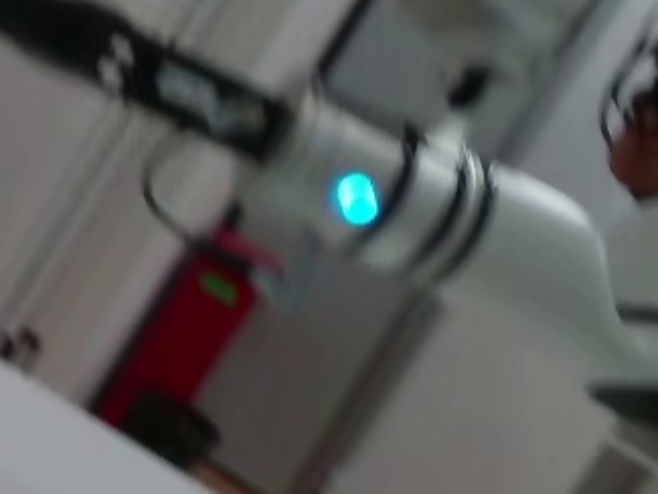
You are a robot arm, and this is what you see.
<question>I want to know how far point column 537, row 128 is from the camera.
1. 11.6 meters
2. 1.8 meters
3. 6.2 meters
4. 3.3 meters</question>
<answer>4. 3.3 meters</answer>
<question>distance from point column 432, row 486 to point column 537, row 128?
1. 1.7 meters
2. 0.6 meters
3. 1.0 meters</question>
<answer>3. 1.0 meters</answer>
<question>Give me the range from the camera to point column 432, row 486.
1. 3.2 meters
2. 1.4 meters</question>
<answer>1. 3.2 meters</answer>
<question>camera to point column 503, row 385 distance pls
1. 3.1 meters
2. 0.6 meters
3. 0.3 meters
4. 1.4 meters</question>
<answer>1. 3.1 meters</answer>
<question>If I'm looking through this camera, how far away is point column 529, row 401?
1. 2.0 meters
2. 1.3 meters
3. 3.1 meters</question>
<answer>3. 3.1 meters</answer>
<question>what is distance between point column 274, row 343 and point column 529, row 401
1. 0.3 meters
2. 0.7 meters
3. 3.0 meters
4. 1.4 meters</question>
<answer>2. 0.7 meters</answer>
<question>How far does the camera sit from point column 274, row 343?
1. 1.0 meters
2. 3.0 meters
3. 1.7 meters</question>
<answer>2. 3.0 meters</answer>
